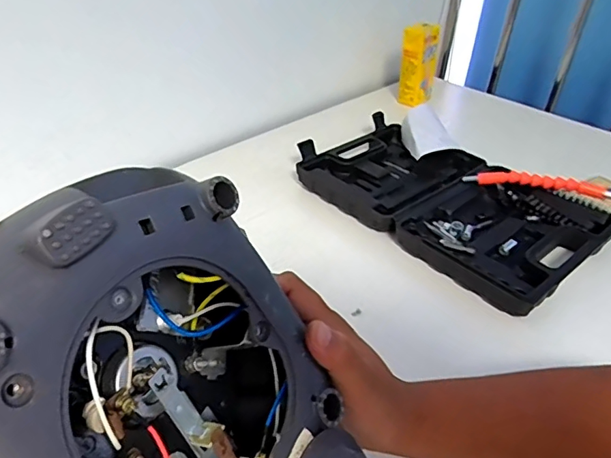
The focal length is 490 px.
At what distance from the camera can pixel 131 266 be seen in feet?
0.633

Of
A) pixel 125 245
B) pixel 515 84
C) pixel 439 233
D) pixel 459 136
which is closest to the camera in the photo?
pixel 125 245

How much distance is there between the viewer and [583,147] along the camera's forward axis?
2.907 feet

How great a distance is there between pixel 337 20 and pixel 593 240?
79.5 cm

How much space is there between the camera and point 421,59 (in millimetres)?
868

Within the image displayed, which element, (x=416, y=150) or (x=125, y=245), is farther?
(x=416, y=150)

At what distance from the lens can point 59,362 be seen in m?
0.165

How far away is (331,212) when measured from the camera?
0.644 metres

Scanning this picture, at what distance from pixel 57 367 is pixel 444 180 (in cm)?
58.8

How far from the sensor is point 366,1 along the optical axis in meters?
1.076

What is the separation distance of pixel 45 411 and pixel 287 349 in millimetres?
117

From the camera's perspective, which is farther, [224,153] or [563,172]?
[563,172]

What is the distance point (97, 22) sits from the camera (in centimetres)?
118.8

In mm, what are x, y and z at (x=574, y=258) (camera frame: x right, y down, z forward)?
(280, 31, 525)

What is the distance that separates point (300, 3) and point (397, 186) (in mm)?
665

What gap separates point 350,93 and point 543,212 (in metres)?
0.710

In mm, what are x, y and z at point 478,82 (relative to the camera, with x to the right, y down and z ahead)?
(406, -346, 1174)

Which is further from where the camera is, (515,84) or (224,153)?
(515,84)

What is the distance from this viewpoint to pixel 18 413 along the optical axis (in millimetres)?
152

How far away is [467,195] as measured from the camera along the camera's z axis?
616mm

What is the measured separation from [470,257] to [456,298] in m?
0.048

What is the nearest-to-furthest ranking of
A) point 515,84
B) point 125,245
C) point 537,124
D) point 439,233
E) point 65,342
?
point 65,342
point 125,245
point 439,233
point 537,124
point 515,84

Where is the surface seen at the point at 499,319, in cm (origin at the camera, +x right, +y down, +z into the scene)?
(19.4, 9.0, 50.1)
